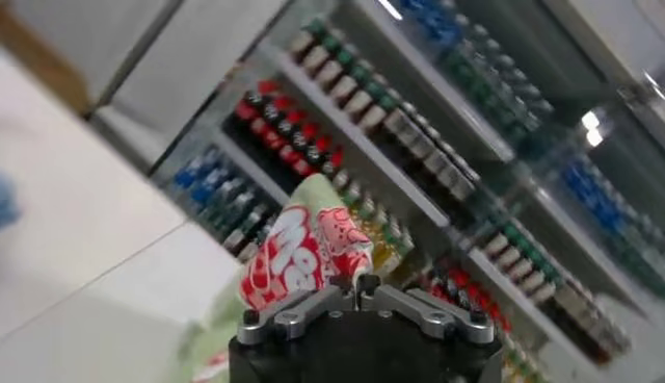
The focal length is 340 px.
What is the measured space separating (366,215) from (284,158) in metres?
0.377

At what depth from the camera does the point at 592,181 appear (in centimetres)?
131.6

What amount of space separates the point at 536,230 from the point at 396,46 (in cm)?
104.8

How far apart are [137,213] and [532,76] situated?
1.346m

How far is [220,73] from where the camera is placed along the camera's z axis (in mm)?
1809

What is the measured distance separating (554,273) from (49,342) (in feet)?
5.187

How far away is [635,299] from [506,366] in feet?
1.928

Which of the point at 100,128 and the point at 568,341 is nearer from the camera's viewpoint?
the point at 568,341

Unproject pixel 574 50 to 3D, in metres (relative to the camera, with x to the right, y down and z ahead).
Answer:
(0.851, -0.515, 1.196)

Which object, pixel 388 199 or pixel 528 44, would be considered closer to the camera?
pixel 528 44

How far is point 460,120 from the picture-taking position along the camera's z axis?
132.1 centimetres

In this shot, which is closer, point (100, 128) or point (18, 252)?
point (18, 252)

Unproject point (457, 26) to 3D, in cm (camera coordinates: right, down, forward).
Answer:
(45.0, -61.2, 122.6)

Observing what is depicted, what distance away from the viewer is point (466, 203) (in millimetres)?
1307

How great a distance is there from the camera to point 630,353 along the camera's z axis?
1430 millimetres

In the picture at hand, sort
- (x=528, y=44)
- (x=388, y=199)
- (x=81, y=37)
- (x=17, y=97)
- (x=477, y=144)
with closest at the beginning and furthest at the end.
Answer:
(x=17, y=97) < (x=528, y=44) < (x=477, y=144) < (x=388, y=199) < (x=81, y=37)

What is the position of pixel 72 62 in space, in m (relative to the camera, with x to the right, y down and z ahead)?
(-1.414, -0.726, 1.843)

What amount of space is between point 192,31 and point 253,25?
0.325 metres

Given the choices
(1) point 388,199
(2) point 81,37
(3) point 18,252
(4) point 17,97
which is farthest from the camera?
(2) point 81,37

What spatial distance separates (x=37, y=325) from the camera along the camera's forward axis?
29.8 cm

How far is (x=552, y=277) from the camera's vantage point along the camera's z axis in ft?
4.509

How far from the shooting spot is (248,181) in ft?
4.797

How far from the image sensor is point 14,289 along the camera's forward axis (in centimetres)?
30.4
